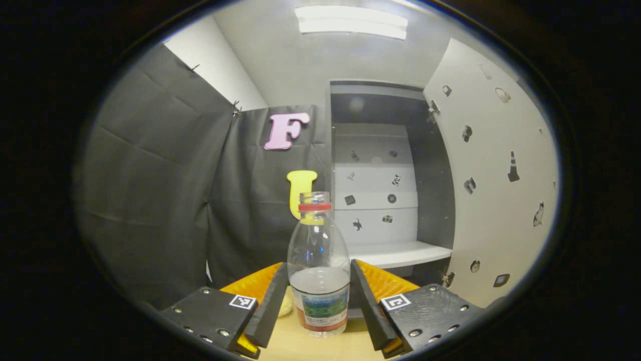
Operator: Tell me how far into the scene the spot at pixel (322, 139) sits, measured from the camera. (Unit: centimeters)
Robot: 99.2
Operator: What's the range from the camera to the spot at pixel (279, 98) (centimeters)?
Robot: 253.9
Operator: Please identify which of the spot at pixel (447, 187) and the spot at pixel (418, 81) is nearest the camera.
Robot: spot at pixel (447, 187)
Operator: What's the depth of the spot at pixel (269, 112) in this frame (centimeters)?
Robot: 112.6
Operator: what is distance between the spot at pixel (418, 81) and the spot at pixel (207, 172)
(Unit: centimeters)
Robot: 290.8
